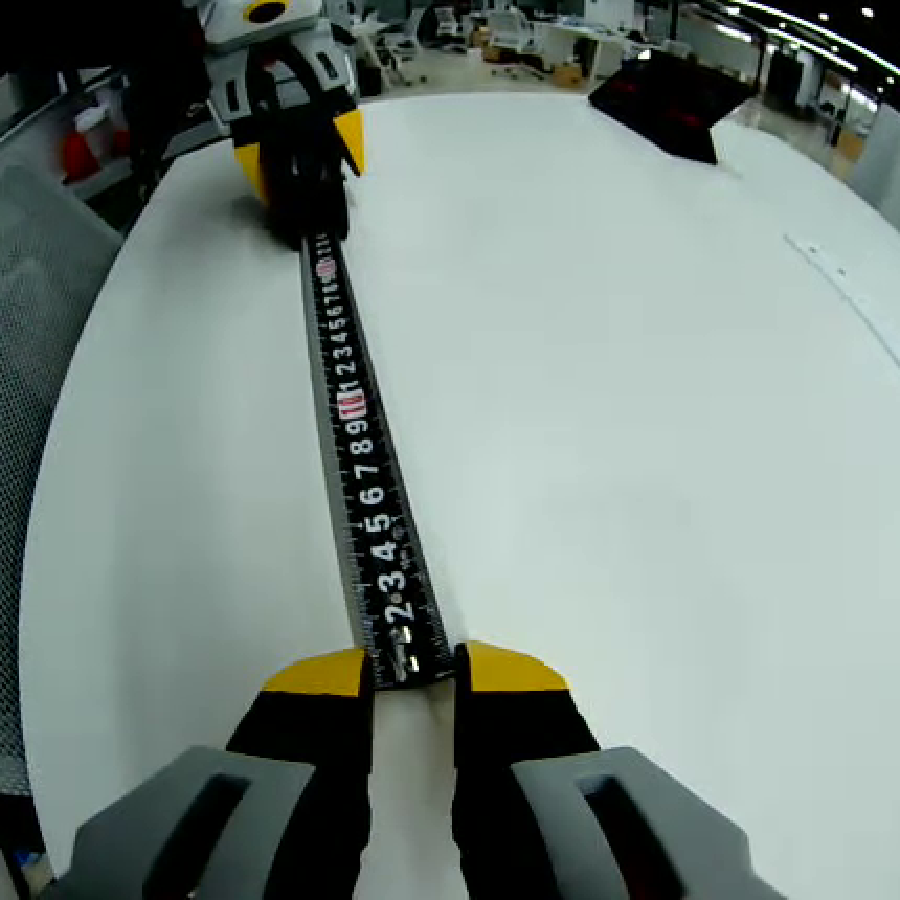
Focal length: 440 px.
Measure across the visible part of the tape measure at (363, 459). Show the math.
Actual span ~ 2.5 cm
Edges: (327, 470), (393, 452)
Apparent span = sqrt((393 - 327)**2 + (470 - 452)**2) = 68 px
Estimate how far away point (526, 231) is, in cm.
24.8
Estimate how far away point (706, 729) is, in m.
0.10
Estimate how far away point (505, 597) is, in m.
0.13
